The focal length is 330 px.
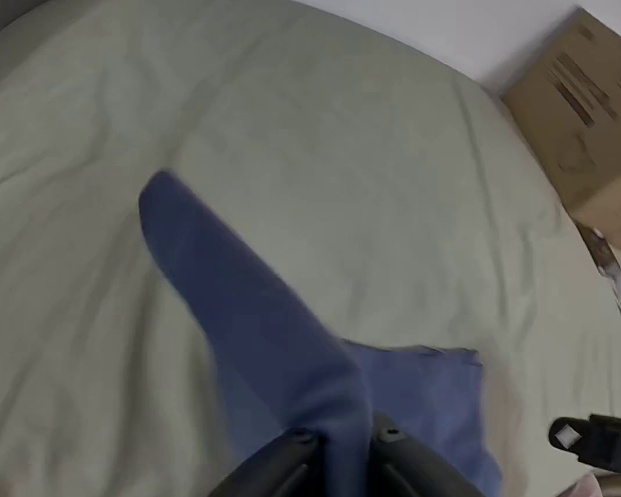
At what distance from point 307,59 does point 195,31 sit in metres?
0.225

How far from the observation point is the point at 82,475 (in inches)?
6.58

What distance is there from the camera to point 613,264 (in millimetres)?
707

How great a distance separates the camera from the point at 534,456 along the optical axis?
29.2 cm

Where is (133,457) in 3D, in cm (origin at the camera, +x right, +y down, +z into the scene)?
(-13.6, 14.8, 19.0)

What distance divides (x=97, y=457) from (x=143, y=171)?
0.275 metres

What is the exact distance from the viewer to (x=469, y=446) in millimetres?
271

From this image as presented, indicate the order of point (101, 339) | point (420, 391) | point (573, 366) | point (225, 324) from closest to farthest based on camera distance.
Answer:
point (225, 324) → point (101, 339) → point (420, 391) → point (573, 366)

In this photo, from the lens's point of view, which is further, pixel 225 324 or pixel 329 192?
pixel 329 192

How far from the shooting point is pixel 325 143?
449 mm

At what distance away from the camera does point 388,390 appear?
28.2 centimetres

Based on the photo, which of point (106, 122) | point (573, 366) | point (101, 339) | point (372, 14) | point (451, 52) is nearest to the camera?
point (101, 339)

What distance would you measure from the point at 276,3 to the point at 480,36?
0.657m

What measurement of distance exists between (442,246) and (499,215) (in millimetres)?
198

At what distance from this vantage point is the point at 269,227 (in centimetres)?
34.2

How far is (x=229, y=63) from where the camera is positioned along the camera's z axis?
19.27 inches

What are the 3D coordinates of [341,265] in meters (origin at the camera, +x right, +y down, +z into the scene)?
(0.032, 0.018, 0.346)

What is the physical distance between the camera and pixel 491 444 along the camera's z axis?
0.284 meters

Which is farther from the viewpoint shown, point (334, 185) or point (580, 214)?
point (580, 214)

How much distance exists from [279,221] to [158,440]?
0.786 feet

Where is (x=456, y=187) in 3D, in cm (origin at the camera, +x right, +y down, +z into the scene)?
(24.3, -10.7, 51.6)

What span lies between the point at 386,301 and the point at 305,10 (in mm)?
836

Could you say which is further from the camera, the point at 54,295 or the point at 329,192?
the point at 329,192
